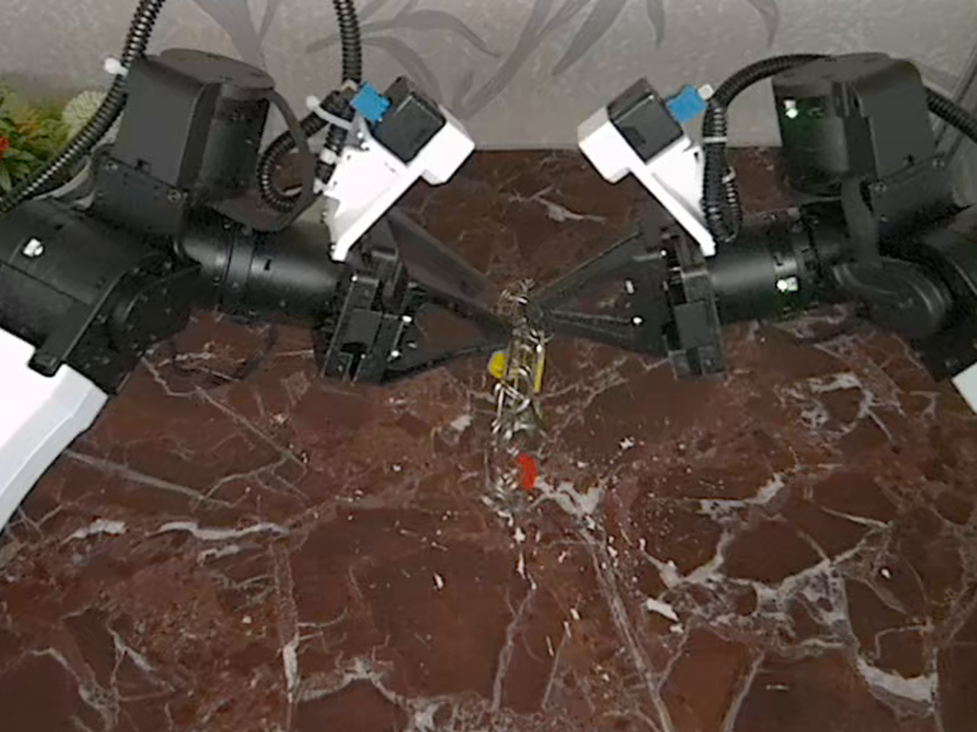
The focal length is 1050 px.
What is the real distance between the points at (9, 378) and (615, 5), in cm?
85.2
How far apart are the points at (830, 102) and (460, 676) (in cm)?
56.5
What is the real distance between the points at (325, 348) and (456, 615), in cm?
46.2
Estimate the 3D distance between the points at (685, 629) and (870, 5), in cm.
68.1
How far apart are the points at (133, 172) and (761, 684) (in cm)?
67.6
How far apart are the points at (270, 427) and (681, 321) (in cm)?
55.4
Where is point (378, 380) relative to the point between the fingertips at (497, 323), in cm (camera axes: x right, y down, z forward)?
-6.5, 2.6, -4.7
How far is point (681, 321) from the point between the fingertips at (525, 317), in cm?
9.3
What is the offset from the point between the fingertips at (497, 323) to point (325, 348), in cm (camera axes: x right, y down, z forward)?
-9.1, 0.8, -6.1
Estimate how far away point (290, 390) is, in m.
1.029
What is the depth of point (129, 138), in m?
0.491
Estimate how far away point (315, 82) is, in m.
1.207
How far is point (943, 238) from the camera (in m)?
0.478
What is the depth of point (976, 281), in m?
0.460
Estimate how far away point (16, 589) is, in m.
0.908
